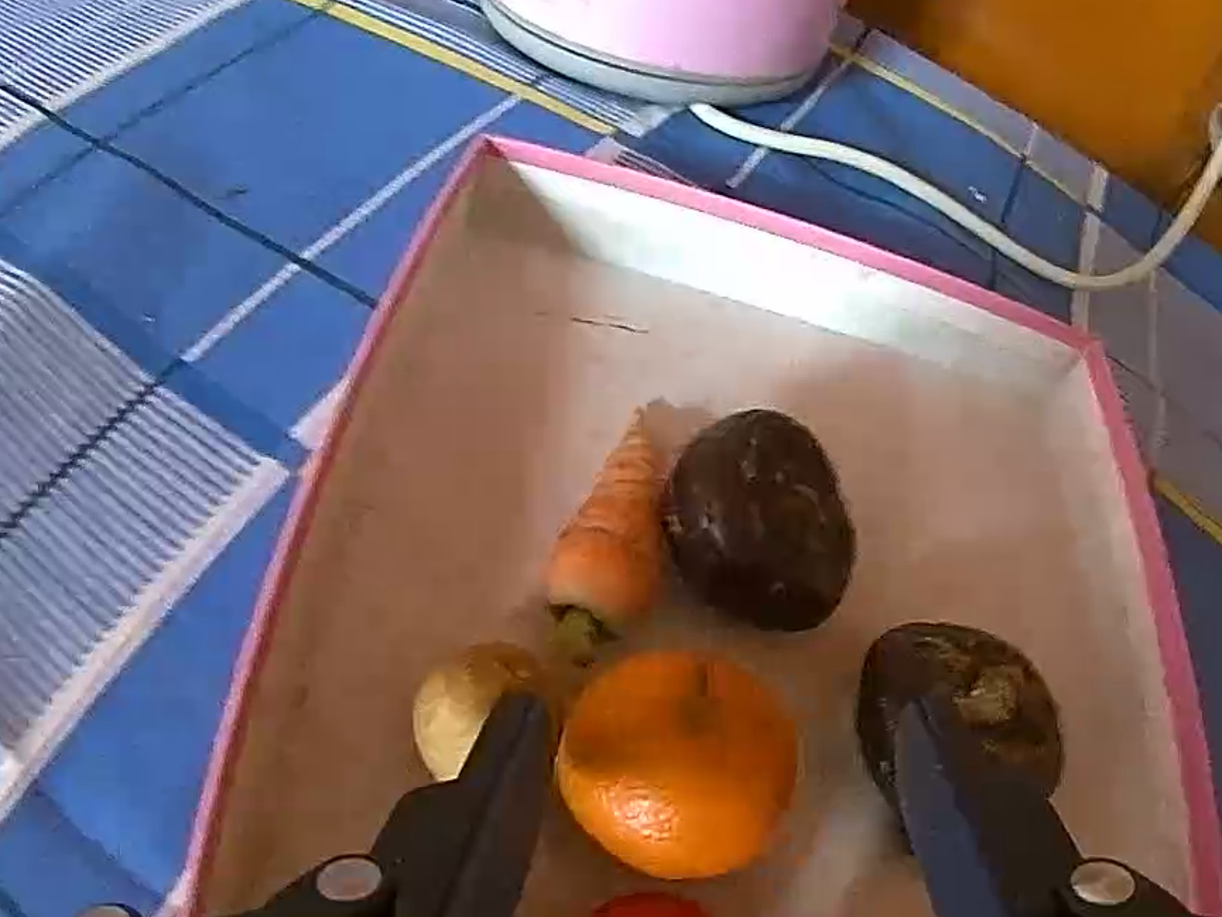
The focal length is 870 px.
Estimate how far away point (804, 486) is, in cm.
16.8
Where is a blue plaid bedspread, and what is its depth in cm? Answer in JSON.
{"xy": [2, 247], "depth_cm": 16.5}
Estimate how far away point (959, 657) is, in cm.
16.0
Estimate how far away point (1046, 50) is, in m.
0.379
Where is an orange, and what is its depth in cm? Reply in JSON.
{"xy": [675, 765], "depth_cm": 12.5}
